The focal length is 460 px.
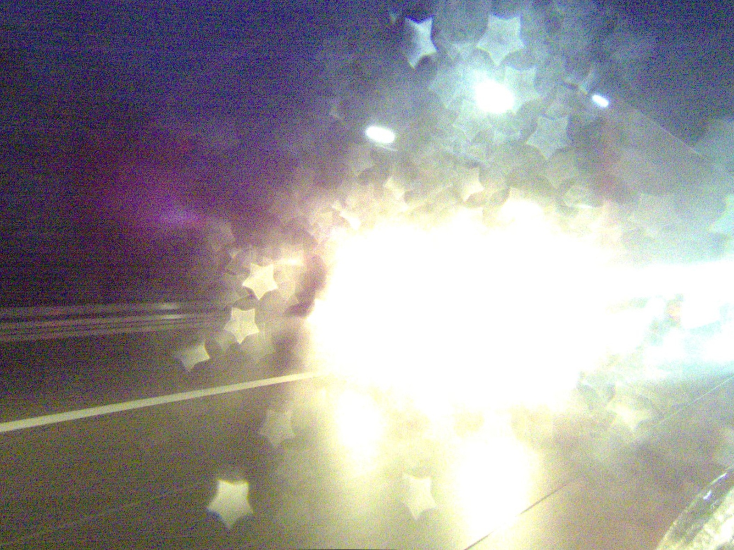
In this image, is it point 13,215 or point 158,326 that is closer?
point 158,326

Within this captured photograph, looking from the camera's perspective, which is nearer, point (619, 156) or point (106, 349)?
point (619, 156)

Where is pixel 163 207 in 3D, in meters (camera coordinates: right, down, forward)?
(-5.49, -1.74, 11.94)

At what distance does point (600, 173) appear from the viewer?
661 centimetres

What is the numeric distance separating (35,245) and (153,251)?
258 centimetres

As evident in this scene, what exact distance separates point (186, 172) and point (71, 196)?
3175mm

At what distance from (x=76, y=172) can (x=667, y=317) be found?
13589mm

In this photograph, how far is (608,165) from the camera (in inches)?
277

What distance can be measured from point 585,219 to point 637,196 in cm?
176

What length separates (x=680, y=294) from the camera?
8.84 m

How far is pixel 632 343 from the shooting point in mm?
7256

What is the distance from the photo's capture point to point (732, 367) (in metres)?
7.47

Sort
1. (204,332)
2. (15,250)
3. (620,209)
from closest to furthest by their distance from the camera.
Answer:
(620,209) → (204,332) → (15,250)

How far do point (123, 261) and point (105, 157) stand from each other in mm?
2591

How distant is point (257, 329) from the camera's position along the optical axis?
10078 millimetres

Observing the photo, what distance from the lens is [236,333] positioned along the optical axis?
945cm

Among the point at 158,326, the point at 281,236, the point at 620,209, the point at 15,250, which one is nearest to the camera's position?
the point at 620,209

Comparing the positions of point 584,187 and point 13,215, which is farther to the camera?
point 13,215

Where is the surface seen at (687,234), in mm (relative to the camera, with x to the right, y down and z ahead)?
(6288, -761, 9257)

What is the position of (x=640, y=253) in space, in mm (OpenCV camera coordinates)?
(4299, -326, 7403)

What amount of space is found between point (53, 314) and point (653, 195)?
10218 mm

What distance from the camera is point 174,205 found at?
40.0 ft

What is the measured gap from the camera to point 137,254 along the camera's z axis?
38.2ft
